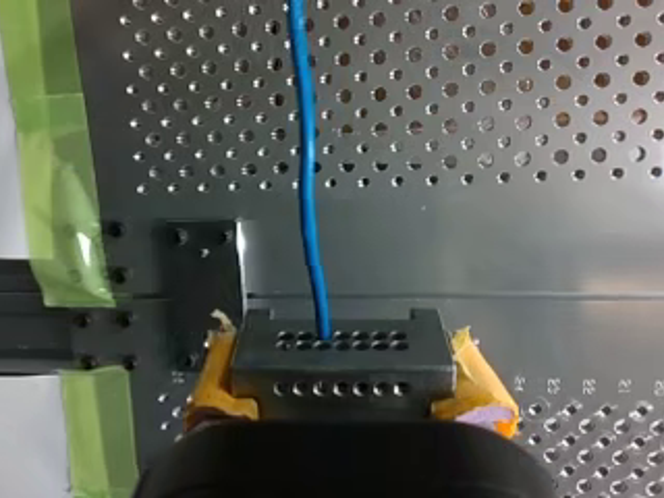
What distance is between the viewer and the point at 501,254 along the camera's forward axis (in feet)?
1.199

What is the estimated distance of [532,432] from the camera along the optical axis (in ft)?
1.252

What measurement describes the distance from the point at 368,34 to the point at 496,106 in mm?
83

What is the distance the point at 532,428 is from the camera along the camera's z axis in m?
0.381

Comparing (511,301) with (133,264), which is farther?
(133,264)

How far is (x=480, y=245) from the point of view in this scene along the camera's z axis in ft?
1.202

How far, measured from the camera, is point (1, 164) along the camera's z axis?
0.405 metres

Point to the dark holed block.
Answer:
(345, 360)

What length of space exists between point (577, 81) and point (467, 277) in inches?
4.82

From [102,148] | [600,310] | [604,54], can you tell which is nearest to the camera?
[604,54]

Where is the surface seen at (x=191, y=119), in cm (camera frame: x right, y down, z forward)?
(-8.5, -7.8, 38.1)

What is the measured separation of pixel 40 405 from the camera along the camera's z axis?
1.420 feet

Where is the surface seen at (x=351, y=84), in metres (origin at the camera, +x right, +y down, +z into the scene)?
(0.011, -0.095, 0.362)

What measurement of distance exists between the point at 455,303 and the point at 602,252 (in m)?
0.087

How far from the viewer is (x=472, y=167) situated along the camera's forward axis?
0.359 metres

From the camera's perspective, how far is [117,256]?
15.92 inches

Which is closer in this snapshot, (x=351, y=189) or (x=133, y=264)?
(x=351, y=189)

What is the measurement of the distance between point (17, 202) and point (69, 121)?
6.4 cm
